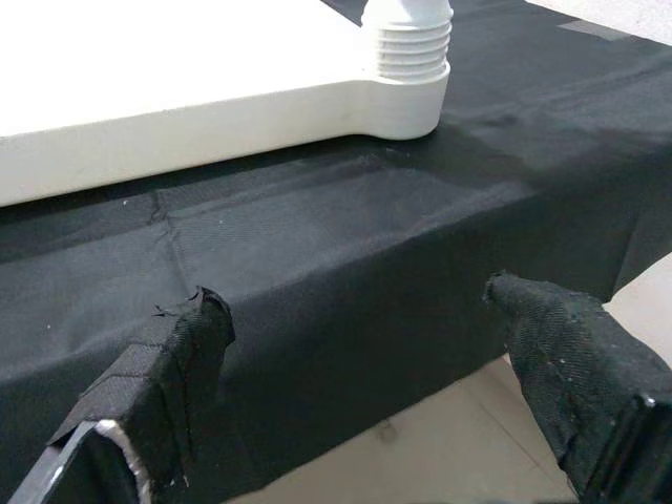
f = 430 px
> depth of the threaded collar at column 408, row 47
246 millimetres.
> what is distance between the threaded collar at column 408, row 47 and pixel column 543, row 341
212 millimetres.
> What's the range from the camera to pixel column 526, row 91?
340 millimetres.
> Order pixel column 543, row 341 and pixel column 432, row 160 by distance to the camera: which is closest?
Pixel column 543, row 341.
